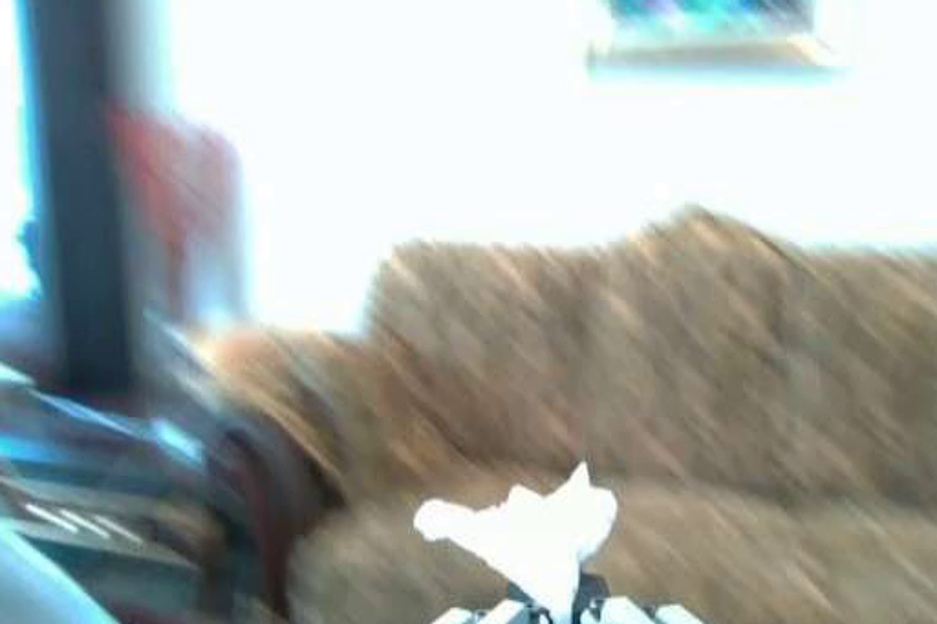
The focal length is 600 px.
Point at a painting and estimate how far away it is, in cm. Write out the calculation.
Location: (674, 4)
Opposite edges: (599, 6), (824, 6)
Size in the image = 824 - 599 = 225 px
Actual size ≈ 67.9 cm
Depth = focal length * actual size / size in the image = 600 * 67.9 / 225 = 181.1 cm
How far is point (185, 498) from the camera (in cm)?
157.2
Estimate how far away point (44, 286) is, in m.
2.130
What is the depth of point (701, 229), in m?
1.779
